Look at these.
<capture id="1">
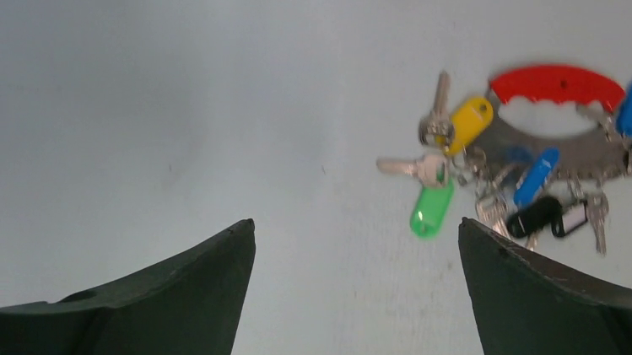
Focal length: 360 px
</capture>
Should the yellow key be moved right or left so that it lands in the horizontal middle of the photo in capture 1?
left

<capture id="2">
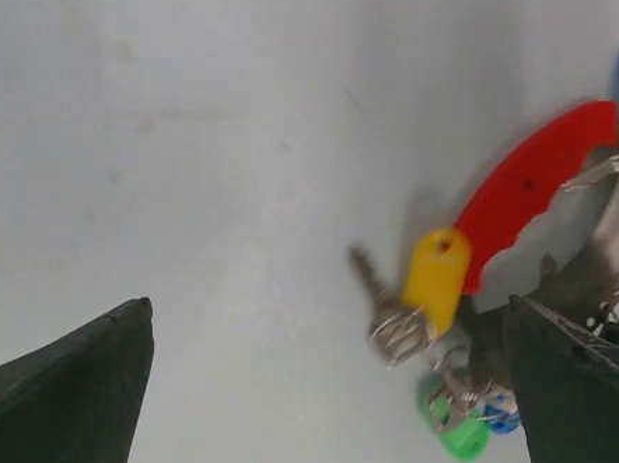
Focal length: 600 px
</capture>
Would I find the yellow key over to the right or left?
right

